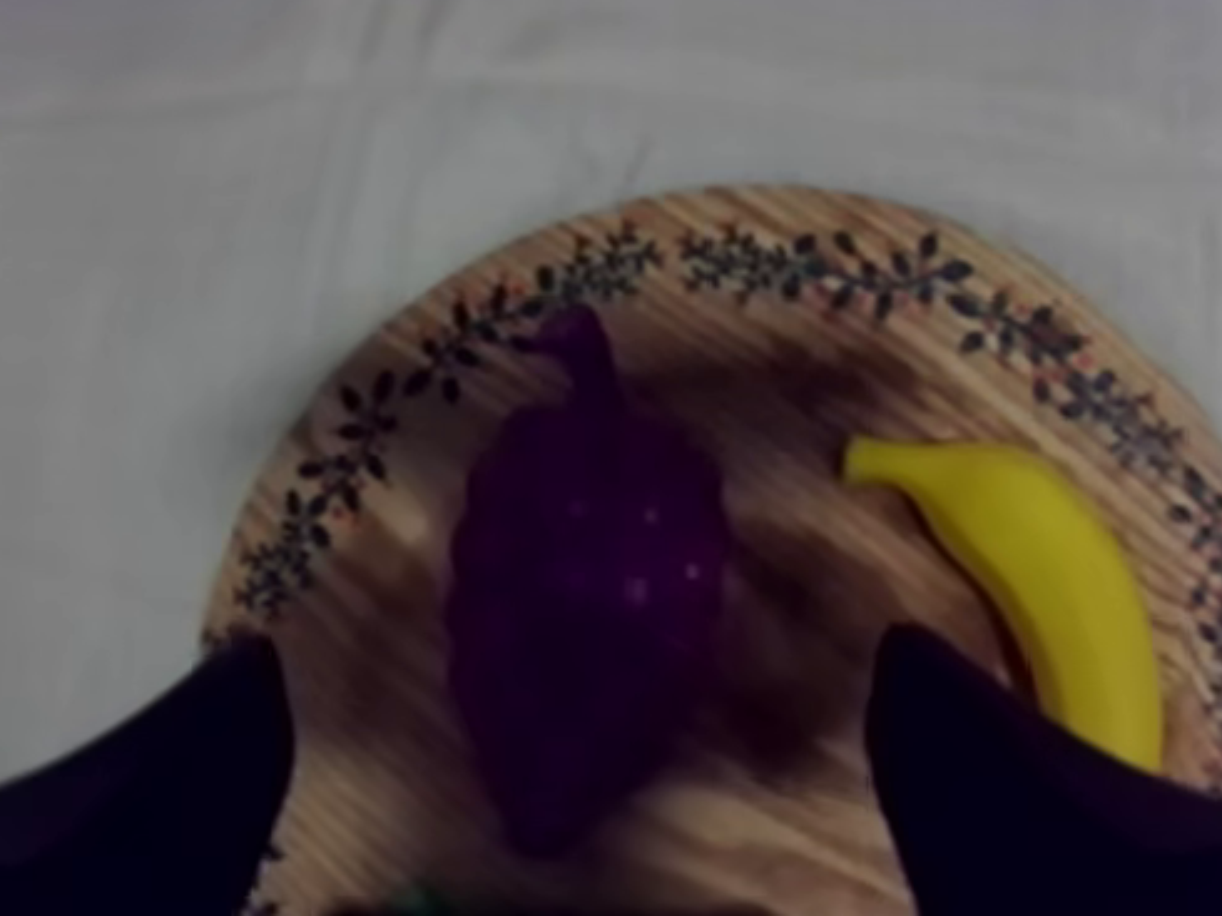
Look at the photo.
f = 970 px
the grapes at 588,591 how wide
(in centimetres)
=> 6.2 centimetres
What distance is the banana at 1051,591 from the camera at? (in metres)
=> Roughly 0.212 metres from the viewpoint.
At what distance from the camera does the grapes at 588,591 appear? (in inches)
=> Roughly 8.1 inches.
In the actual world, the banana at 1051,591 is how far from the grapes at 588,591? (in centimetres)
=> Just about 11.0 centimetres.
